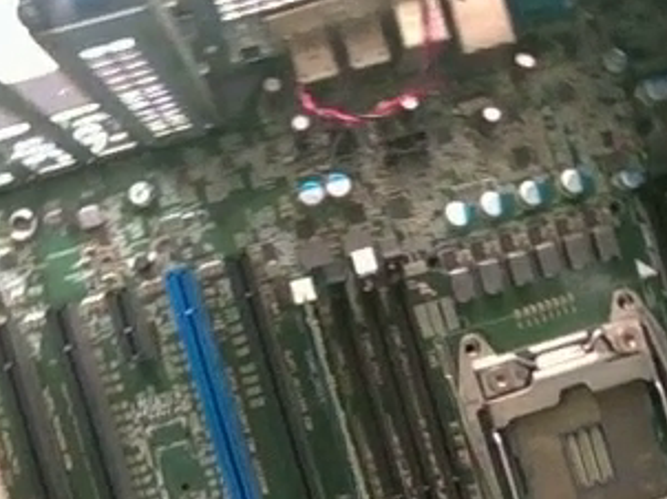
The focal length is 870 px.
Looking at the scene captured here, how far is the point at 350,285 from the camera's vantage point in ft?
0.974

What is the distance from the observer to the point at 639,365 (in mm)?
288

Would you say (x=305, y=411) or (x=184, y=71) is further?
(x=305, y=411)

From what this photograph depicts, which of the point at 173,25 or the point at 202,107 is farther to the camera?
the point at 202,107

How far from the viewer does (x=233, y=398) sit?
0.296 meters

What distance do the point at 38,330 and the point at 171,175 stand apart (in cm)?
6.9

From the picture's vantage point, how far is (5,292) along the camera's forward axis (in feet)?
0.996

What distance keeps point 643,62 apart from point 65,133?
0.197 meters

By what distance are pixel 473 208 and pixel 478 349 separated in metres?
0.049

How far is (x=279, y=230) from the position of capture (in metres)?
0.304

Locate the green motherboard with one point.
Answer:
(356, 349)

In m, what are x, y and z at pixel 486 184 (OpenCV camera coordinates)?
(0.054, -0.022, 0.304)

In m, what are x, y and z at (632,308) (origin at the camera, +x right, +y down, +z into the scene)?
(0.105, 0.020, 0.297)

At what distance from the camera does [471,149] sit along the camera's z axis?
306 millimetres

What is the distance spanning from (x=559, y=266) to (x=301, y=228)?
0.295 feet

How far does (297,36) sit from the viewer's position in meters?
0.291

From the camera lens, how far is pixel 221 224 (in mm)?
305
